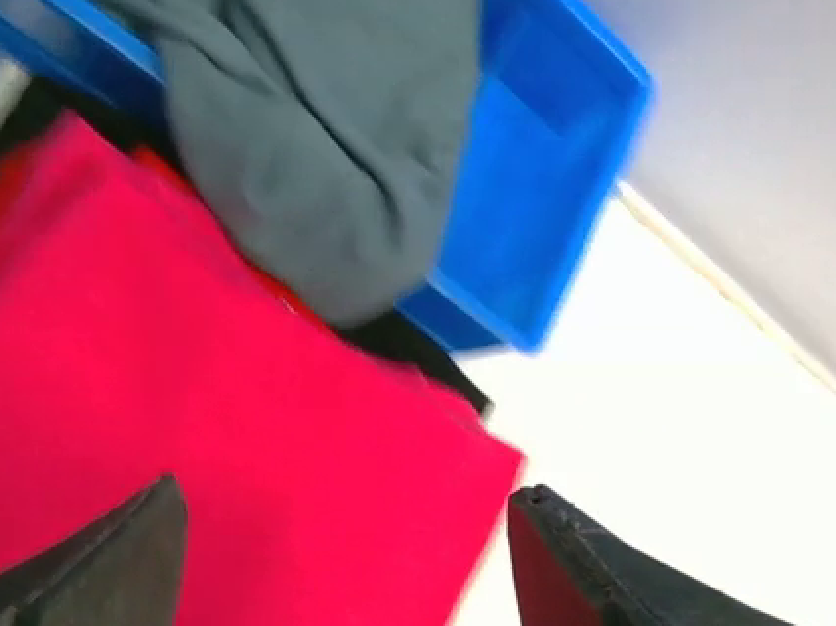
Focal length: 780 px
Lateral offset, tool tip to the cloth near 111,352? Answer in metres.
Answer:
left by 0.092
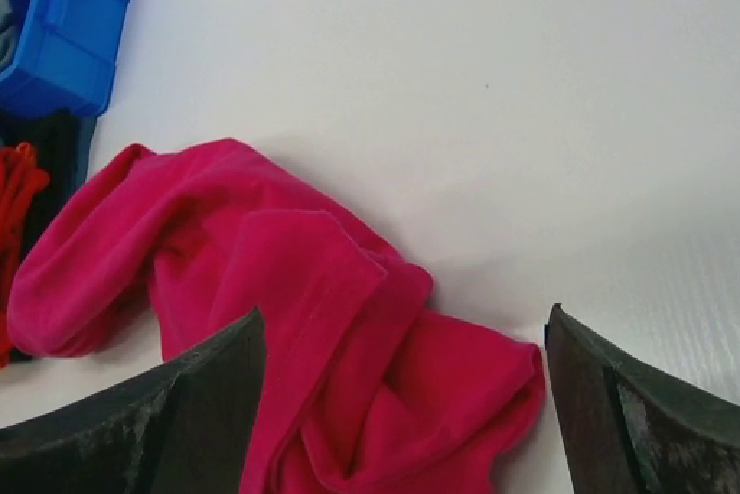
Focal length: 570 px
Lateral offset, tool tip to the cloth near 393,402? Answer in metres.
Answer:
left by 0.008
